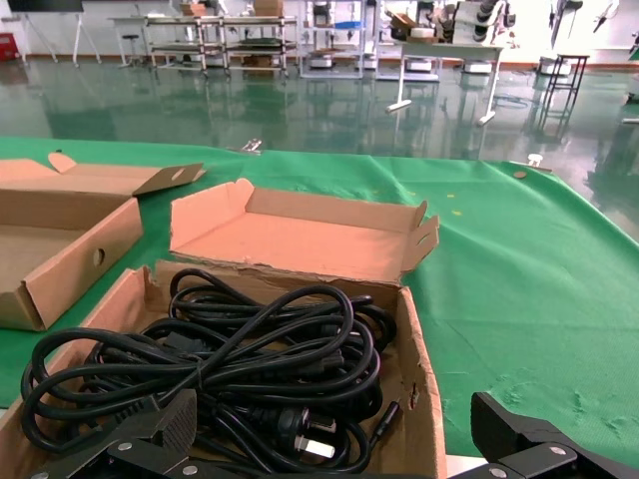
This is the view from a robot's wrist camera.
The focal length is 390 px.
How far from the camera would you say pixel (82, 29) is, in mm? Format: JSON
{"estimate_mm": 5460}
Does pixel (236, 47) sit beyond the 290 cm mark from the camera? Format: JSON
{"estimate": true}
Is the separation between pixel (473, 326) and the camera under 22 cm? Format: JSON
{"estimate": false}
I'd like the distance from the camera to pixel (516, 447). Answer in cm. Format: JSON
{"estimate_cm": 11}
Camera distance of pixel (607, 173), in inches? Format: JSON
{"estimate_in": 107}
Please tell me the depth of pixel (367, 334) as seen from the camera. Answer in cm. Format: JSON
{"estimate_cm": 27}
